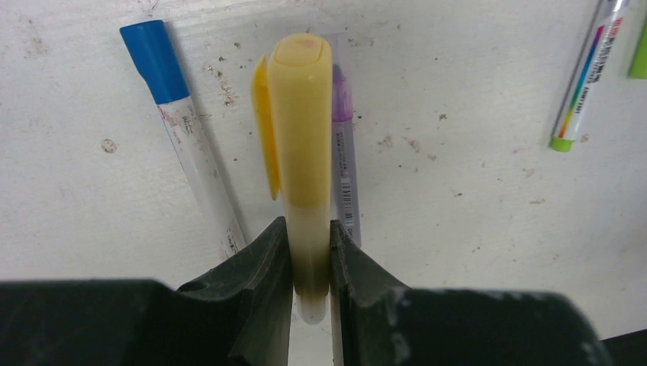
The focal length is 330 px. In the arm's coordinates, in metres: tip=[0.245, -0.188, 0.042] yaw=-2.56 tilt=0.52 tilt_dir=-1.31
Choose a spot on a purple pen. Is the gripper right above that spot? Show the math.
Purple pen: at (344, 171)
Spot straight below the gripper: (310, 224)
Gap right in the picture ≈ 0.023 m
Gap up in the picture ≈ 0.012 m
Picture right, in the arm's axes = (cos(yaw), sin(yaw)) = (cos(-2.56), sin(-2.56)) = (-0.836, -0.549)
Picture up, in the arm's axes = (-sin(yaw), cos(yaw)) = (0.549, -0.836)
Move = gap right × picture right + gap up × picture up = 0.023 × (-0.836, -0.549) + 0.012 × (0.549, -0.836) = (-0.013, -0.023) m
Goal = tip + move = (0.245, -0.188) + (-0.013, -0.023) = (0.232, -0.211) m
Length of the move = √((-0.013)² + (-0.023)²) = 0.026 m
Lined up (within 0.02 m)? 0.026 ≥ 0.02, so no
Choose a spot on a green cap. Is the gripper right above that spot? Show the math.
Green cap: at (560, 144)
Spot straight below the gripper: (310, 224)
Gap right in the picture ≈ 0.147 m
Gap up in the picture ≈ 0.024 m
Picture right, in the arm's axes = (cos(yaw), sin(yaw)) = (cos(-2.56), sin(-2.56)) = (-0.836, -0.549)
Picture up, in the arm's axes = (-sin(yaw), cos(yaw)) = (0.549, -0.836)
Move = gap right × picture right + gap up × picture up = 0.147 × (-0.836, -0.549) + 0.024 × (0.549, -0.836) = (-0.110, -0.101) m
Goal = tip + move = (0.245, -0.188) + (-0.110, -0.101) = (0.135, -0.289) m
Length of the move = √((-0.110)² + (-0.101)²) = 0.149 m
Lined up (within 0.02 m)? 0.149 ≥ 0.02, so no
